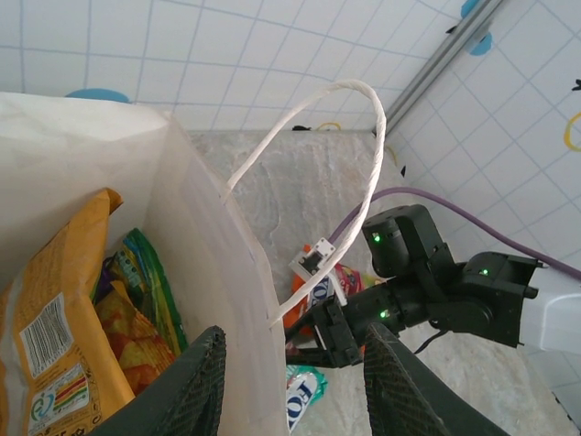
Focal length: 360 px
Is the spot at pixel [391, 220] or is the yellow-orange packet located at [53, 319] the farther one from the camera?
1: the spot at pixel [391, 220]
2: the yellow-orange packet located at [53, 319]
1: the spot at pixel [391, 220]

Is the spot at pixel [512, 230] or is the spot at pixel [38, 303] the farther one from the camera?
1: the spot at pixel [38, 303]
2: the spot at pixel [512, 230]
2: the spot at pixel [512, 230]

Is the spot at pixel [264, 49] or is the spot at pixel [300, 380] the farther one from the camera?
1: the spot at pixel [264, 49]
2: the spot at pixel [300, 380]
1: the spot at pixel [264, 49]

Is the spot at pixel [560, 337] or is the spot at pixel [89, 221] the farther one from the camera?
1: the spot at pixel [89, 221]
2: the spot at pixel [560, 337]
2: the spot at pixel [560, 337]

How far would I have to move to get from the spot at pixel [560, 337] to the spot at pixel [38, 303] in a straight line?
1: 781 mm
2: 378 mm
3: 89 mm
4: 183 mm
2: 378 mm

